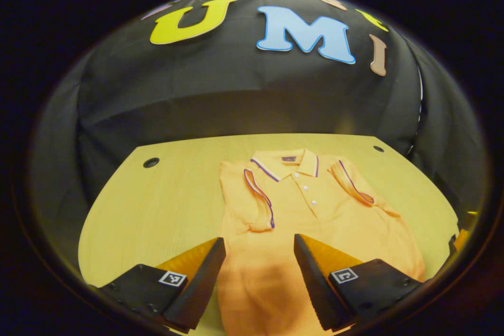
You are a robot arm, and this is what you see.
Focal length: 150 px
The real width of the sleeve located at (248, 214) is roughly 84mm.
